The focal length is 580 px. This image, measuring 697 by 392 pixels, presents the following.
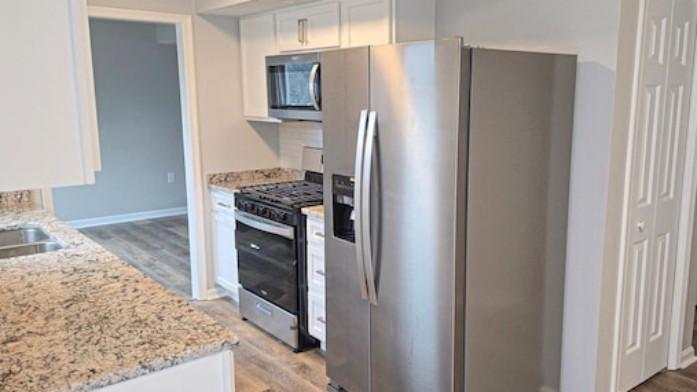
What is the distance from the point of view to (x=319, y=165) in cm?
418

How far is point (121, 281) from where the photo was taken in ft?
7.06

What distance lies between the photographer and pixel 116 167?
7.23 meters

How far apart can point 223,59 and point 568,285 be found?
9.77ft

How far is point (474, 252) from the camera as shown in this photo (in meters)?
2.35

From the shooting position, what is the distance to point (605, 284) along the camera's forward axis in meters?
2.66

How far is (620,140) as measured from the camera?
2569 millimetres

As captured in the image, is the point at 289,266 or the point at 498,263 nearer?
the point at 498,263

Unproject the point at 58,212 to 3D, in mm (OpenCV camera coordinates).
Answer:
(-3408, 194, 7005)

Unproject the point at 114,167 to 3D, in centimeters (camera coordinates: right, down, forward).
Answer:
(-284, -35, 722)

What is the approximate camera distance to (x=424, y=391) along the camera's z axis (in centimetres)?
250

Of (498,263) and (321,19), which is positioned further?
(321,19)

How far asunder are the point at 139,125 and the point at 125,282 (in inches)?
220

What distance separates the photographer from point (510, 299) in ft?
8.24

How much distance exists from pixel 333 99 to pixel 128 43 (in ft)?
17.0

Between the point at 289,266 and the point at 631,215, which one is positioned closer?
the point at 631,215

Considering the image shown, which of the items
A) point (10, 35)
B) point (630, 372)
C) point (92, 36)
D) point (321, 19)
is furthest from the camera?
point (92, 36)

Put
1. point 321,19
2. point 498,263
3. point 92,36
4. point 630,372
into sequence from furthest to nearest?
1. point 92,36
2. point 321,19
3. point 630,372
4. point 498,263

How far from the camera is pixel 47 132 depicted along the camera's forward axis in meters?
1.28

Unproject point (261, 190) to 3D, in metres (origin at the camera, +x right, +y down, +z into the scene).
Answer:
(-0.57, -0.04, 3.89)

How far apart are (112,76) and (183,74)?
3.18 m

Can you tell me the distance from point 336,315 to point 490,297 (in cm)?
87

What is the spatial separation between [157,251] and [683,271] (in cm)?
484
